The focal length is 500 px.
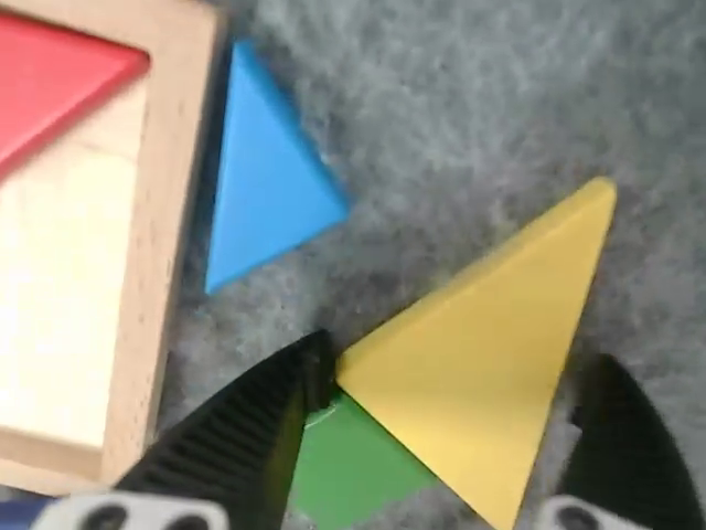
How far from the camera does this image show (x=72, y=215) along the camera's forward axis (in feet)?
0.332

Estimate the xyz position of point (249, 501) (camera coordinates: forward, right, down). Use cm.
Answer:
(7.6, -1.5, 3.7)

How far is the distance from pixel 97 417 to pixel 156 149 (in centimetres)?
7.4

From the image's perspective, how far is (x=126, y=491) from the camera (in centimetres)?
7.5

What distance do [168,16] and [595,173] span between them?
3.17 inches

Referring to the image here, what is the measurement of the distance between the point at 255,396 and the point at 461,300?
0.045 m

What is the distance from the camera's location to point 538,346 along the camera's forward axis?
0.346 ft

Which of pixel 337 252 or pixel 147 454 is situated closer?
pixel 147 454

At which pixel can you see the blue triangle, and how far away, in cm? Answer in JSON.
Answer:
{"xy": [259, 182], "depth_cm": 8.9}

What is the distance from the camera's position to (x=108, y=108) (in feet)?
0.302

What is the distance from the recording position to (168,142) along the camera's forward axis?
8.8 centimetres

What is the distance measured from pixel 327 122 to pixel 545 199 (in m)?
0.045

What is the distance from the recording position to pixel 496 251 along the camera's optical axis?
0.103 m

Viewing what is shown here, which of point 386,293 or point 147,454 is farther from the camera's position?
point 386,293

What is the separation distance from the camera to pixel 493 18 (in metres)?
0.086

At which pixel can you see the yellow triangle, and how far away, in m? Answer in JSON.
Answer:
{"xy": [485, 353], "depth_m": 0.107}

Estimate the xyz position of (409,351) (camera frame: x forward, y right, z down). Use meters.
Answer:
(0.108, 0.013, 0.020)

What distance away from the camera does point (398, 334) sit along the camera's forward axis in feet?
0.348
